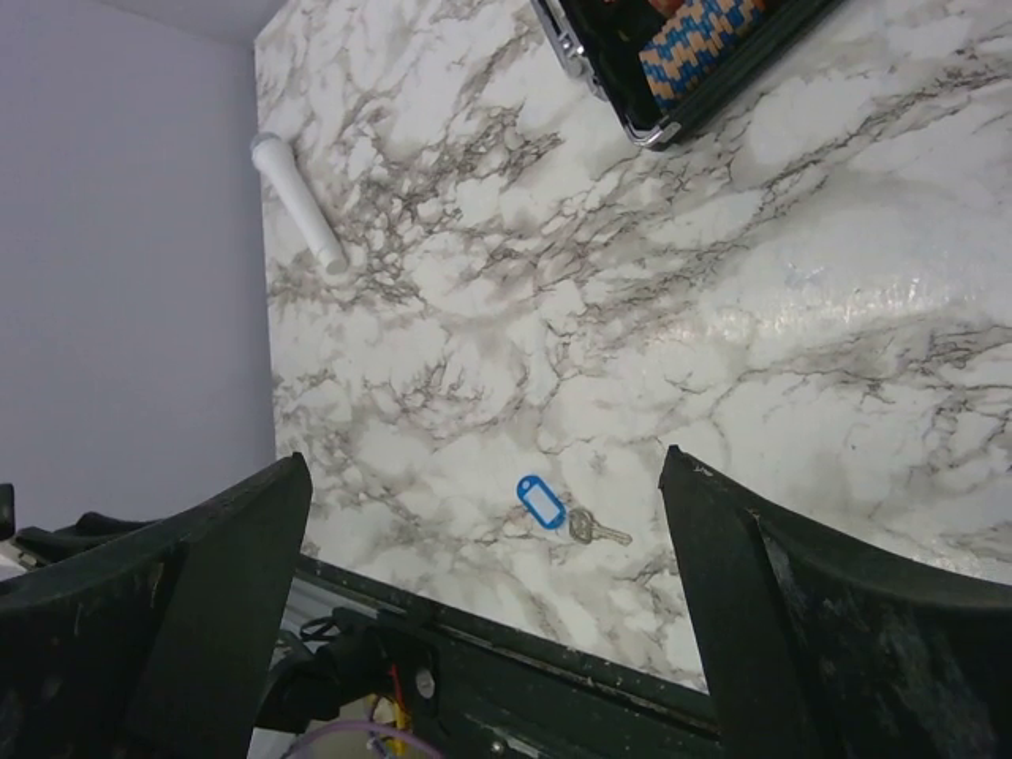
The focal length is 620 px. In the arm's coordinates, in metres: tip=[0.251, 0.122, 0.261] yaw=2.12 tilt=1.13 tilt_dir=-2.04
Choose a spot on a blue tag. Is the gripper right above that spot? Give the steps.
Blue tag: at (535, 494)
Going straight down, the gripper lands at: (856, 419)
Gap right in the image ≈ -0.232 m
Gap up in the image ≈ -0.065 m
Image right, in the arm's axes = (cos(yaw), sin(yaw)) = (cos(2.12), sin(2.12)) = (-0.522, 0.853)
Image up, in the arm's axes = (-sin(yaw), cos(yaw)) = (-0.853, -0.522)
Move = gap right × image right + gap up × image up = -0.232 × (-0.522, 0.853) + (-0.065) × (-0.853, -0.522) = (0.177, -0.164) m
New position = tip + move = (0.251, 0.122) + (0.177, -0.164) = (0.428, -0.042) m
Distance to move = √(0.177² + (-0.164)²) = 0.241 m
Lined up (within 0.02 m)? 0.241 ≥ 0.02, so no
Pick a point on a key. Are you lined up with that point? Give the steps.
Key: at (585, 528)
Going straight down, the gripper lands at: (856, 419)
Gap right in the image ≈ -0.184 m
Gap up in the image ≈ -0.086 m
Image right, in the arm's axes = (cos(yaw), sin(yaw)) = (cos(2.12), sin(2.12)) = (-0.522, 0.853)
Image up, in the arm's axes = (-sin(yaw), cos(yaw)) = (-0.853, -0.522)
Move = gap right × image right + gap up × image up = -0.184 × (-0.522, 0.853) + (-0.086) × (-0.853, -0.522) = (0.169, -0.112) m
New position = tip + move = (0.251, 0.122) + (0.169, -0.112) = (0.420, 0.010) m
Distance to move = √(0.169² + (-0.112)²) = 0.203 m
Lined up (within 0.02 m)? 0.203 ≥ 0.02, so no
